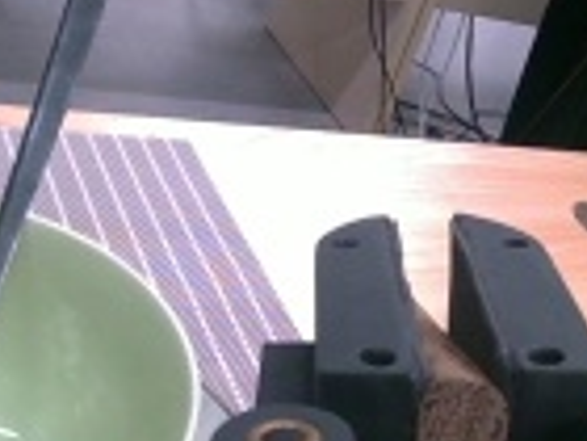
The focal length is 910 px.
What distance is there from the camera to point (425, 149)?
1.767ft

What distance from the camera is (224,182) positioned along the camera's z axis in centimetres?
43.4

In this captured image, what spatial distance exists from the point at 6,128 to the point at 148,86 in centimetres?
146.6

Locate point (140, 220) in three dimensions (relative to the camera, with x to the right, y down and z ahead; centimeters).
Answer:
(-6.4, 0.0, 38.6)

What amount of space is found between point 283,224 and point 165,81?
59.78 inches

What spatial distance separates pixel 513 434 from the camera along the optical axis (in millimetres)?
79

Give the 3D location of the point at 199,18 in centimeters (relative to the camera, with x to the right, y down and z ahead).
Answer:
(-22.7, -48.7, 223.3)

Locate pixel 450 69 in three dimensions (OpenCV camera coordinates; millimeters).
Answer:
(352, -336, 2031)

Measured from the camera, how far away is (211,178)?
0.43 m

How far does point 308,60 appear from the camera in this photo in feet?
6.98

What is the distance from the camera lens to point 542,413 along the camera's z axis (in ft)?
0.26

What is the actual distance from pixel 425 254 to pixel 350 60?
1.57 metres

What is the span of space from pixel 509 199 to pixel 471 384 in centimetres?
44.9

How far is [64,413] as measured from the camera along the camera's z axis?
0.794 ft

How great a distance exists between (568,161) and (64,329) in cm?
42.9

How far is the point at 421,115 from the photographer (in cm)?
204.9

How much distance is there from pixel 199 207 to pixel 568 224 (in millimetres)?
223

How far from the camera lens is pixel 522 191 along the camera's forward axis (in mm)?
531
